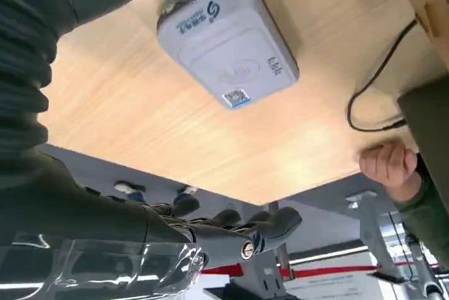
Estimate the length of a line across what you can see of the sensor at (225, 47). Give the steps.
Actual size ≈ 8.4 cm
Endpoints: (185, 70), (273, 22)
Size in the image = sqrt((273 - 185)^2 + (70 - 22)^2) = 100 px
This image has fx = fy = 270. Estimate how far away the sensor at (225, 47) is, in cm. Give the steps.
Distance = focal length * actual size / size in the image = 270 * 8.4 / 100 = 22.7 cm
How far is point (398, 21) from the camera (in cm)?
25.4
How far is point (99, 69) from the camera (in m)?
0.260
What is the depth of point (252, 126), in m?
0.381
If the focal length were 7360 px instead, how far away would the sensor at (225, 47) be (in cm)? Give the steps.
Distance = focal length * actual size / size in the image = 7360 * 8.4 / 100 = 618.2 cm
